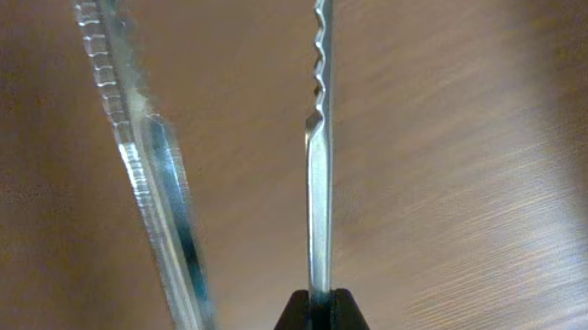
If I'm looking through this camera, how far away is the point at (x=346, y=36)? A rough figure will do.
About 20 centimeters from the camera.
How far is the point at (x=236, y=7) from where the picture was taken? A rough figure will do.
21 centimeters.
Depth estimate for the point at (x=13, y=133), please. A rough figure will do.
23 centimeters or so.
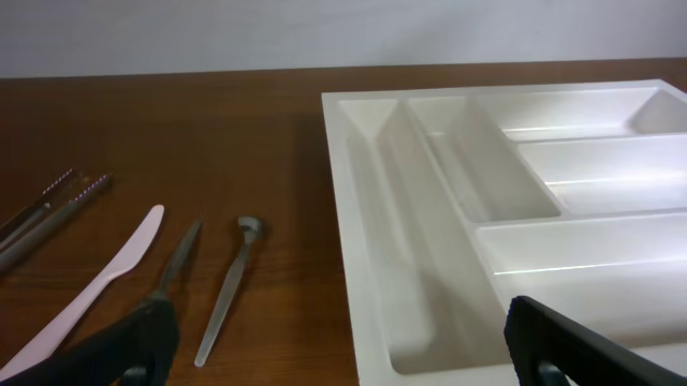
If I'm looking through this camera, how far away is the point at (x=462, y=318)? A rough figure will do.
About 24 centimeters from the camera.
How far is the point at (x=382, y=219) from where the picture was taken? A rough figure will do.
33 centimeters.
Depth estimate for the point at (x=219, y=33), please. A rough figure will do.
55 centimeters or so.
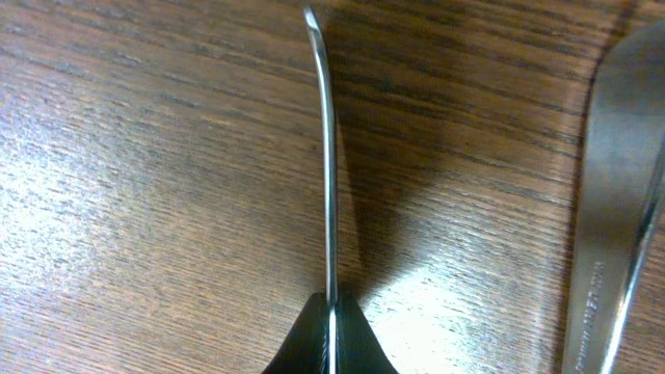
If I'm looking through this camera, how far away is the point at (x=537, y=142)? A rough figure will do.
About 8 centimeters from the camera.
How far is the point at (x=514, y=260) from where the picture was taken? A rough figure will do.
9 centimeters.
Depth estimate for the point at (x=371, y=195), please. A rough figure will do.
8 centimeters or so.
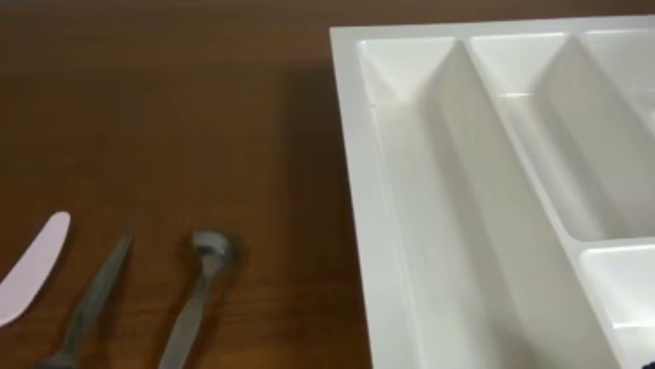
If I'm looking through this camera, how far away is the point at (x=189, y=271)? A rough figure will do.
About 31 centimeters from the camera.
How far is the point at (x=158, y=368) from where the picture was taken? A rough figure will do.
27 centimeters.
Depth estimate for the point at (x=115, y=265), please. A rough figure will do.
31 centimeters or so.
